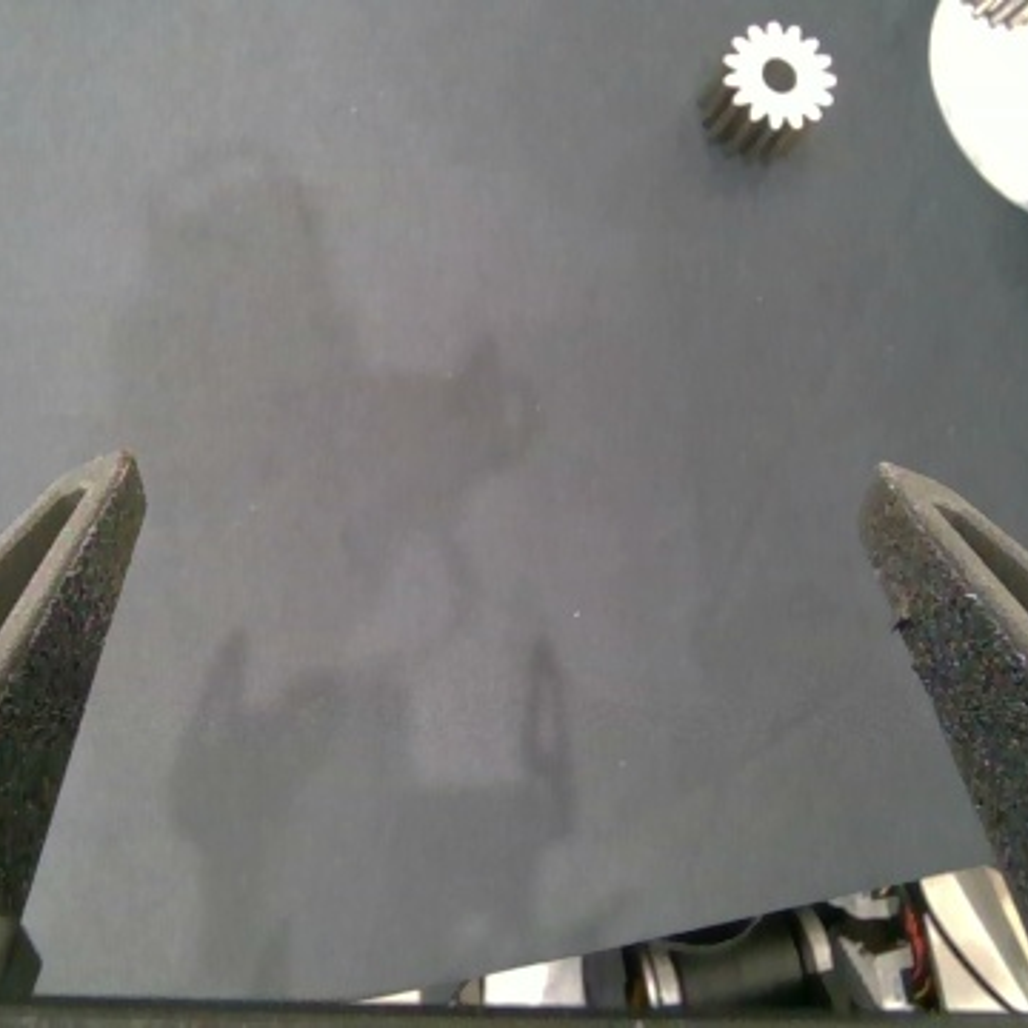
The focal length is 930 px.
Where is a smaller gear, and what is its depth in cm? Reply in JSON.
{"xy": [763, 101], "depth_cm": 33.8}
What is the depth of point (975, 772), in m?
0.099
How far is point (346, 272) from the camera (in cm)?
33.6
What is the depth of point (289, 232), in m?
0.336
